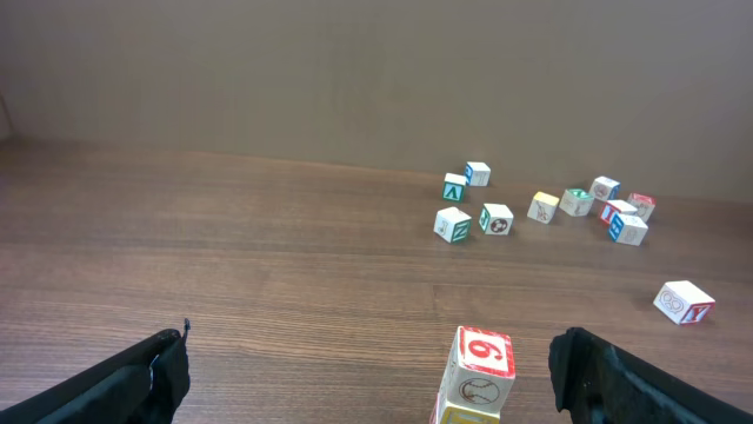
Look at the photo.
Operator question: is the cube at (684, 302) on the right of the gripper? Yes.
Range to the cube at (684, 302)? Roughly 36.9 cm.
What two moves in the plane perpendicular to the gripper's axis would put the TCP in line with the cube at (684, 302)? 30.0 cm right and 16.8 cm down.
